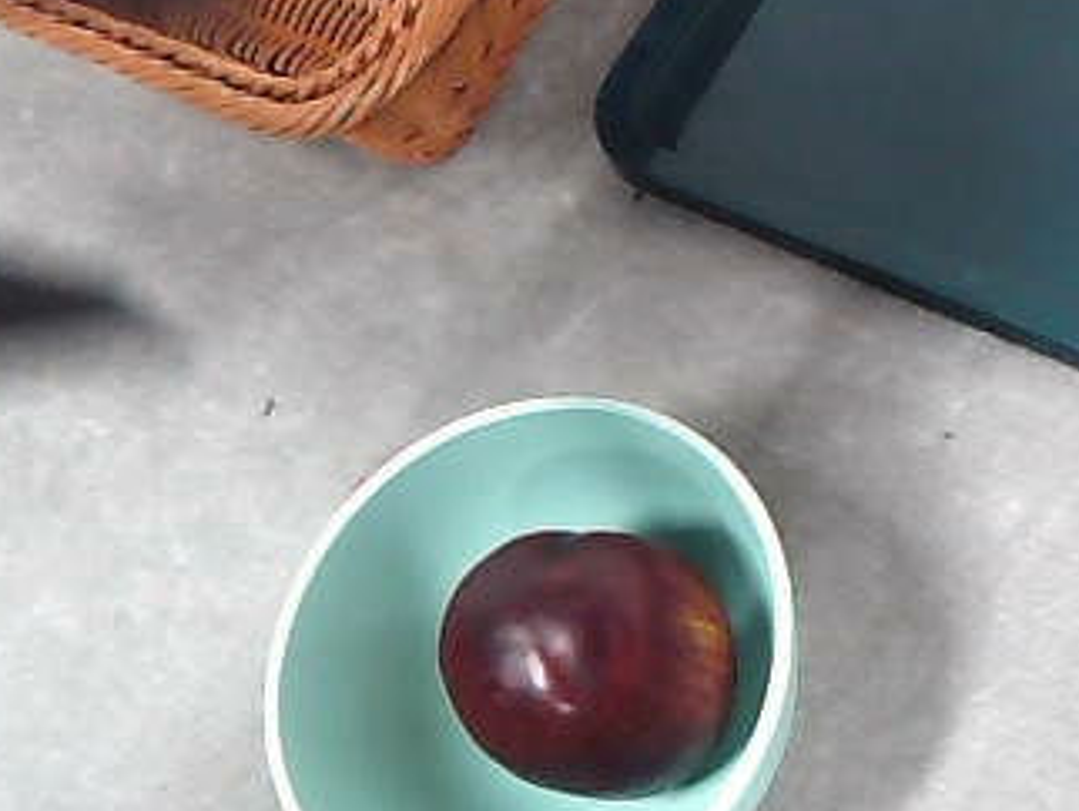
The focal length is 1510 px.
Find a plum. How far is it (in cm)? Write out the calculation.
Location: (584, 661)
Edges: (440, 665), (735, 665)
Apparent span = 735 - 440 = 295 px
Real span ≈ 6.3 cm
Distance from the camera = focal length · real span / apparent span = 1510 · 6.3 / 295 = 32.2 cm
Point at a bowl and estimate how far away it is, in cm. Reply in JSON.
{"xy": [383, 775], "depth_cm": 33.4}
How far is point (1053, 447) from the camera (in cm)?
35.2
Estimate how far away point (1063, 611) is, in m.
0.337
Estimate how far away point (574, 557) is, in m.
0.318
